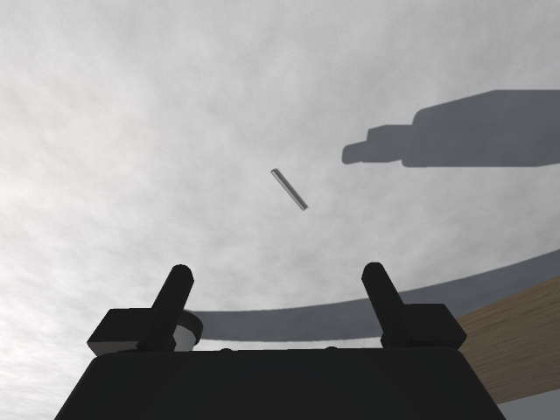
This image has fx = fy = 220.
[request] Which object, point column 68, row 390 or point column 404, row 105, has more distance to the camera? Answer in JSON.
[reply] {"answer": "point column 68, row 390"}
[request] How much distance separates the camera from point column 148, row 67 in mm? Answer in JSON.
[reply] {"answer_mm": 173}
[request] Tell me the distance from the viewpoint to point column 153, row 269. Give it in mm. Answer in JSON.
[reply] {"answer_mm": 293}
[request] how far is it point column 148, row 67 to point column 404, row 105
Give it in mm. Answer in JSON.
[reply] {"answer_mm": 209}
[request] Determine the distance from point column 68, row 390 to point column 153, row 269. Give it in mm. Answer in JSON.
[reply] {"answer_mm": 501}
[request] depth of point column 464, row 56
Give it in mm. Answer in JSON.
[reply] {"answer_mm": 170}
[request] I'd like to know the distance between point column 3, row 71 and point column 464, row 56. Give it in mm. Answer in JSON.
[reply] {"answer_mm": 356}
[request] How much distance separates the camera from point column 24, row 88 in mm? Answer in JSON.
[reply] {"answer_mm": 180}
